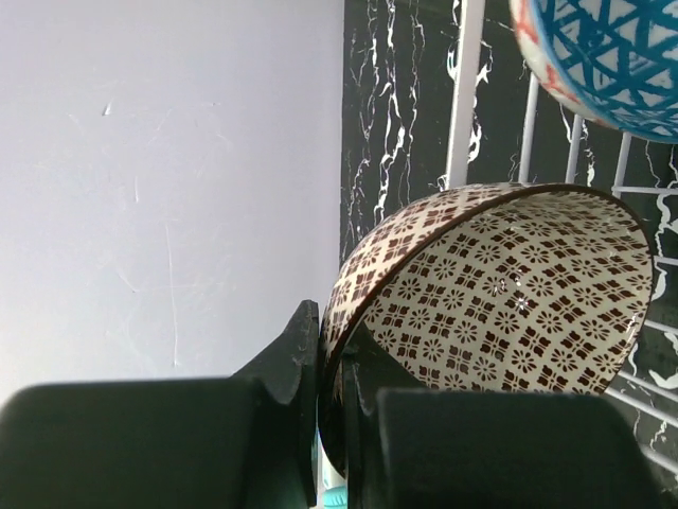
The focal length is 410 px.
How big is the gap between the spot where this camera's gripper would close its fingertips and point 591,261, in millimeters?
97

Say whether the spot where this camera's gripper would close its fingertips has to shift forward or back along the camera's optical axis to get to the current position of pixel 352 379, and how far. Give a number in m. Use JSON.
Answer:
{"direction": "back", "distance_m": 0.067}

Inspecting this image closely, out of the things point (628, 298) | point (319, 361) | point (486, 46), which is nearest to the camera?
point (319, 361)

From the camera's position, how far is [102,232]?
46.5 centimetres

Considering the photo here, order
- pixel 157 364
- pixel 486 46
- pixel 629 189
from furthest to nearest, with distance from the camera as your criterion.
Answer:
pixel 157 364, pixel 486 46, pixel 629 189

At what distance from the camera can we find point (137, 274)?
486 millimetres

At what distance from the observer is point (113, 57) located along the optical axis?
44.3 centimetres

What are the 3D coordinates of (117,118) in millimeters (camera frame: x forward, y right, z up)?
(453, -248, 155)

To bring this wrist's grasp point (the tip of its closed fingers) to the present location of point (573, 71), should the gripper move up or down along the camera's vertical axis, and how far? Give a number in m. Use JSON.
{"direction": "up", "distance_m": 0.075}

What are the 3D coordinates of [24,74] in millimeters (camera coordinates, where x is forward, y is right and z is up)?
(415, -320, 186)

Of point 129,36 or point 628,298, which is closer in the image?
point 628,298

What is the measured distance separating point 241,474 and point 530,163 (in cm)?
29.0

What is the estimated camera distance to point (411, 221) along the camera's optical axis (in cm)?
11.0

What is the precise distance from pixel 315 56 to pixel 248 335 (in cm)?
37.6

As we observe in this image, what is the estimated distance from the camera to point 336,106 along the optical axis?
551 mm

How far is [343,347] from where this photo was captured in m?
0.101

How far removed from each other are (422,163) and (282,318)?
0.293 meters

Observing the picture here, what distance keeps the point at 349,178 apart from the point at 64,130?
0.322 metres

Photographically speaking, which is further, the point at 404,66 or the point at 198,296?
the point at 198,296

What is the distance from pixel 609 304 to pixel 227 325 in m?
0.464

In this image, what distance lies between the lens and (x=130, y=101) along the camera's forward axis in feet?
1.497

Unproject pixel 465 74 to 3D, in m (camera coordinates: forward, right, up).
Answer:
(0.151, 0.046, 0.067)

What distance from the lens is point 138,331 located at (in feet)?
1.628

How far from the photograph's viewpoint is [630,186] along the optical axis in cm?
22.2

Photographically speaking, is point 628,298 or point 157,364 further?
point 157,364

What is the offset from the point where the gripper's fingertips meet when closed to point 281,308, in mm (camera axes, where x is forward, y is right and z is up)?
(415, -79, -48)

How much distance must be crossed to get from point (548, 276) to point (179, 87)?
1.502ft
